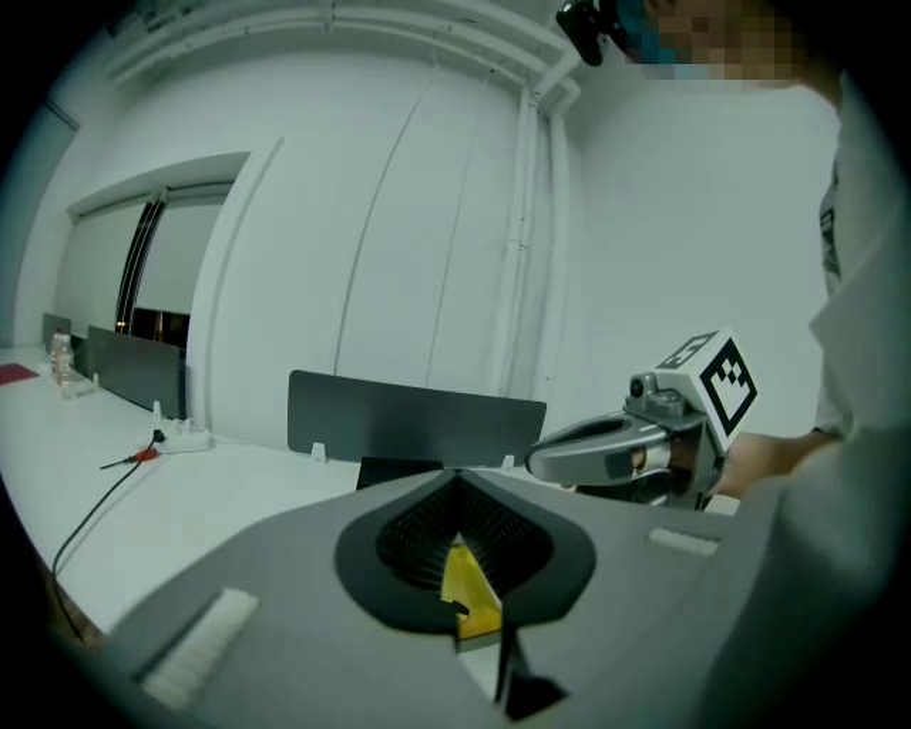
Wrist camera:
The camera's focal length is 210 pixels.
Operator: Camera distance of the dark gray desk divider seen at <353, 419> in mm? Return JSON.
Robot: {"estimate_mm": 545}
